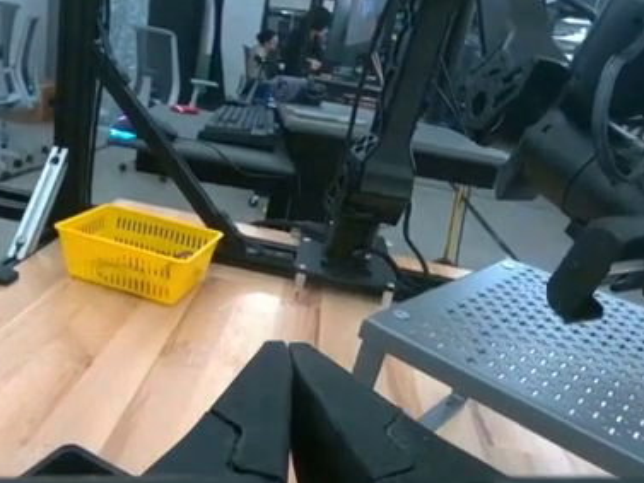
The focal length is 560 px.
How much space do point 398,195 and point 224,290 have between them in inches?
8.92

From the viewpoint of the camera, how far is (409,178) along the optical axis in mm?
651

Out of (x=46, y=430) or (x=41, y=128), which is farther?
(x=41, y=128)

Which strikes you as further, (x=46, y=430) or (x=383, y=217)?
(x=383, y=217)

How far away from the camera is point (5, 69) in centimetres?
315.8

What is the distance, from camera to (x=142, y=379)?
1.405 feet

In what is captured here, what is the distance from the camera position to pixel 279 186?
1.055 metres

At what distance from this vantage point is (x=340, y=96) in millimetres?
1423

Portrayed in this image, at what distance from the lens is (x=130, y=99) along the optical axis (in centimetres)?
64.1

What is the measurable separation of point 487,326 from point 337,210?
0.373 m

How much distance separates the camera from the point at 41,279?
0.550 m

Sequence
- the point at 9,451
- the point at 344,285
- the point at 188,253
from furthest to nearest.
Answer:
the point at 344,285 → the point at 188,253 → the point at 9,451

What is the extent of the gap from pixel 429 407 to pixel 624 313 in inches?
6.73

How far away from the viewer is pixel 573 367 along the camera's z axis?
304 millimetres

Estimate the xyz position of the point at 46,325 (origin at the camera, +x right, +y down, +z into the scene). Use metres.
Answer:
(-0.248, 0.075, 0.467)

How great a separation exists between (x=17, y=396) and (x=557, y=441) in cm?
34.4

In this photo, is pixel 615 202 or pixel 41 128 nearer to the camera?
pixel 615 202

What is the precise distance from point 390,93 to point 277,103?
2.244 ft

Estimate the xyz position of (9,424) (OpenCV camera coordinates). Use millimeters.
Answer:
(-211, 124, 344)

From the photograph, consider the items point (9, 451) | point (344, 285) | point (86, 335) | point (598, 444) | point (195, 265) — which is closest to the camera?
point (598, 444)

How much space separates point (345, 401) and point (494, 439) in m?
0.438

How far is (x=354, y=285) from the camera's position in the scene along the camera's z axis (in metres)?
0.686

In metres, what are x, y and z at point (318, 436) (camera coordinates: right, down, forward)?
(-0.001, 0.028, 0.078)
